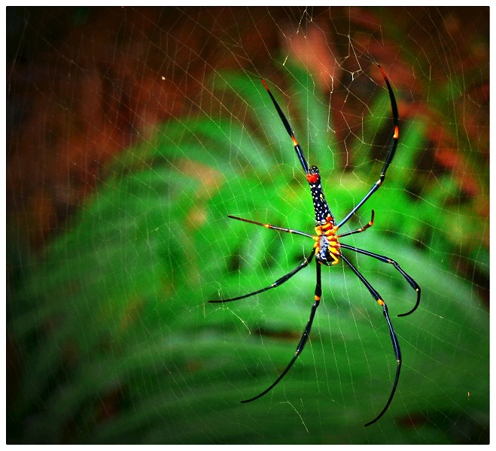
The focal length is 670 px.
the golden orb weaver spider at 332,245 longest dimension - 140 millimetres
